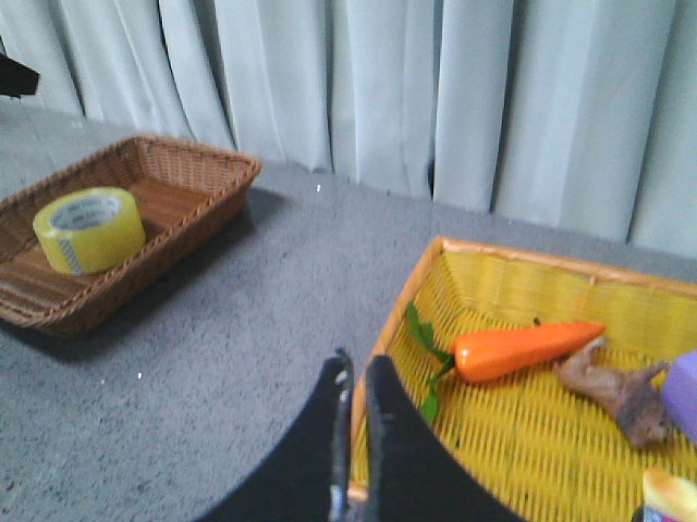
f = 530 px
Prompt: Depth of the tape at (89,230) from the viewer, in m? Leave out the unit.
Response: 0.576

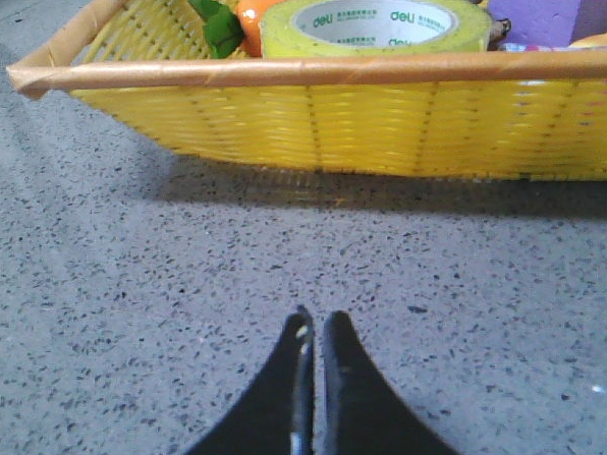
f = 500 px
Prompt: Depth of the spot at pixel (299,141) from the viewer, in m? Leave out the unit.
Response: 0.214

